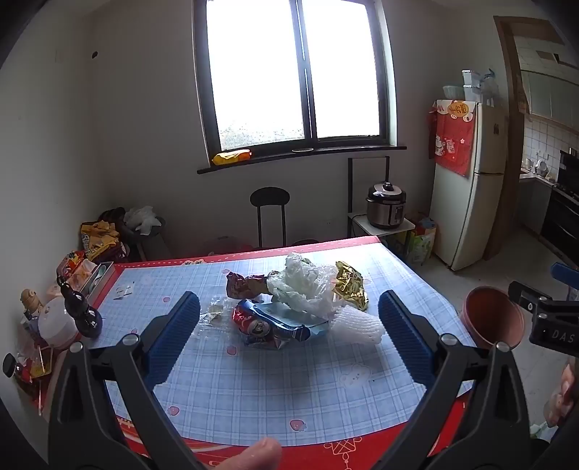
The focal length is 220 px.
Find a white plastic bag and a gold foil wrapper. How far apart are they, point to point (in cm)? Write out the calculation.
White plastic bag: pixel (304, 286), depth ≈ 47.6 cm
Gold foil wrapper: pixel (348, 287), depth ≈ 51.4 cm
Difference in the image plane ≈ 11.1 cm
Depth difference = 51.4 − 47.6 = 3.8 cm
Total distance = √(difference in the image plane² + depth difference²) = √(11.1² + 3.8²) = 11.7 cm
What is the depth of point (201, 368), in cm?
40.0
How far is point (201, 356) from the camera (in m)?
0.429
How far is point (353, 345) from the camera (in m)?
0.429
